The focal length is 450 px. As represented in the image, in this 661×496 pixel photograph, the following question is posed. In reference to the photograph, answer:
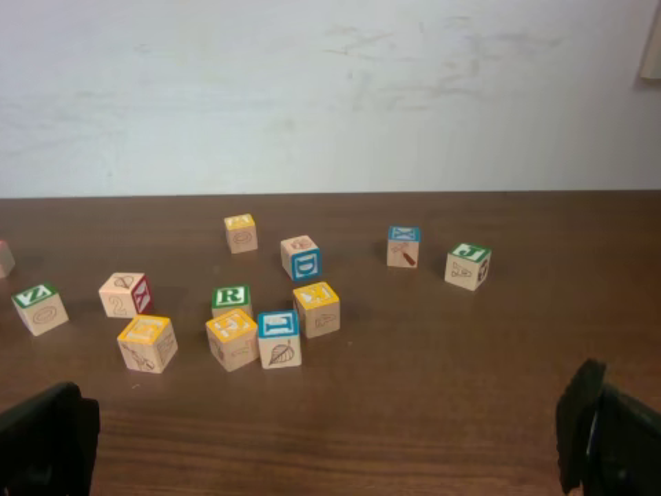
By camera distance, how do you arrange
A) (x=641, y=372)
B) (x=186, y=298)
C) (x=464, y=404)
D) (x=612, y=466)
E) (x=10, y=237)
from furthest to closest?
(x=10, y=237) > (x=186, y=298) > (x=641, y=372) > (x=464, y=404) > (x=612, y=466)

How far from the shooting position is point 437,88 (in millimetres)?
554

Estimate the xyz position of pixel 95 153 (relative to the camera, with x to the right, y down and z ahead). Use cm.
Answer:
(-33.1, -13.3, 60.8)

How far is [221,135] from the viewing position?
1.939ft

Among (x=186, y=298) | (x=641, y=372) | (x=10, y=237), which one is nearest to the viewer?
(x=641, y=372)

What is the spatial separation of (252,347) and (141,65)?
413 mm

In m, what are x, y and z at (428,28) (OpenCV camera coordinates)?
(0.113, -0.254, 0.519)

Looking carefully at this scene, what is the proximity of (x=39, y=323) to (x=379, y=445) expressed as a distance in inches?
11.97

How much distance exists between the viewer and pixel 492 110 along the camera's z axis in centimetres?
56.6

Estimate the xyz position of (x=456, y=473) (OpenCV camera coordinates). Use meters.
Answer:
(0.073, 0.132, 0.265)

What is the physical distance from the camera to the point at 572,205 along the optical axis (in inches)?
22.57

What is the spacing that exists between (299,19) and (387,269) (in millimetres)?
309

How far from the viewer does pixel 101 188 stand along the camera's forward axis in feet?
2.085

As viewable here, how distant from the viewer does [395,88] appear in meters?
0.555

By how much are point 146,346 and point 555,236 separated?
43.5 cm

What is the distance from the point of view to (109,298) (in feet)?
1.255

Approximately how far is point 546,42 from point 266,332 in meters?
0.465

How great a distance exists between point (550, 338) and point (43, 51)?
0.651 meters

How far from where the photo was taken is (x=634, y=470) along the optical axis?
7.5 cm

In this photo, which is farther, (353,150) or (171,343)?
(353,150)

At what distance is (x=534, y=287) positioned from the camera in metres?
0.425

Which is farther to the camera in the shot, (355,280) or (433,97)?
(433,97)

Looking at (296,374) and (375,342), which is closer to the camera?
(296,374)
